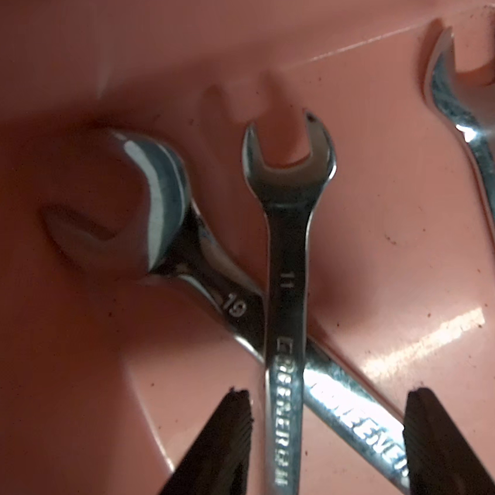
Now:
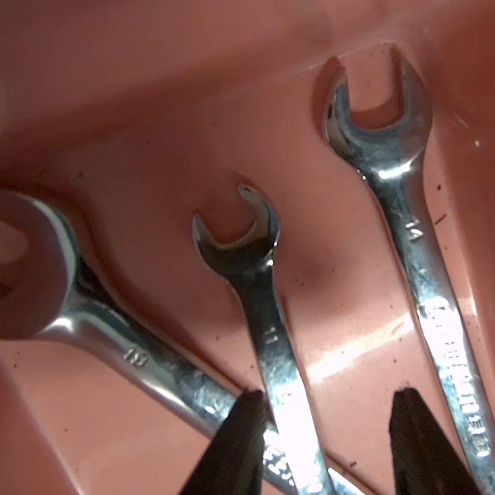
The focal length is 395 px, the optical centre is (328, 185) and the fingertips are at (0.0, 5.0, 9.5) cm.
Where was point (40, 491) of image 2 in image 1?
[130, 442]
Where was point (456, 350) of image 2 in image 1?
out of view
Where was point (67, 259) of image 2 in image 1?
[172, 203]
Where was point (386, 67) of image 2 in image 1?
[486, 30]
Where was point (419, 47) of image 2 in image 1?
out of view
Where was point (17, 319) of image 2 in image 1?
[121, 262]
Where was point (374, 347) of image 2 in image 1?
[460, 311]
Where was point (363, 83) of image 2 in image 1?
[464, 44]
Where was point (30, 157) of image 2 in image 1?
[144, 100]
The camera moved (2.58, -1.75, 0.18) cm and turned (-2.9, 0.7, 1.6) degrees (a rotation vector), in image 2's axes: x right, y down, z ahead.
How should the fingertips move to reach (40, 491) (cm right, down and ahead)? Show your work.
In image 1: (130, 442)
Lens distortion: small
Corrected for the turn = (130, 442) rotated by (2.9, -0.7, -1.6) degrees = (137, 421)
Parallax in x = 137 - 40 = 97 px
Pixels from centre = 137 - 328 = -191 px
Depth = (focal length · move right - pixels from centre · move ahead) / parallax = (395 · 2.58 - (-191) · 0.18) / 97 = (1019.1 - (-34.38)) / 97 = 1053.48 / 97 = 10.9 cm
Right of the camera ≈ -8.0 cm
Down from the camera ≈ 8.0 cm
From the fingertips = (right, down, depth) - fingertips = (-8.0, 8.0, 10.9) - (0.0, 5.0, 9.5) = (-8.0, 3.0, 1.4) cm
Would closing now pinch that exact spot? no
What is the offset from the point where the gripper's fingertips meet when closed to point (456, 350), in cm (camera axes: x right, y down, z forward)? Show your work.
In image 1: out of view, so can't triangulate
Estimated depth ≈ 12.1 cm
Right of the camera ≈ 3.9 cm
Down from the camera ≈ 4.7 cm
From the fingertips = (right, down, depth) - fingertips = (3.9, 4.7, 12.1) - (0.0, 5.0, 9.5) = (3.9, -0.3, 2.6) cm
Would closing now pinch that exact spot? no
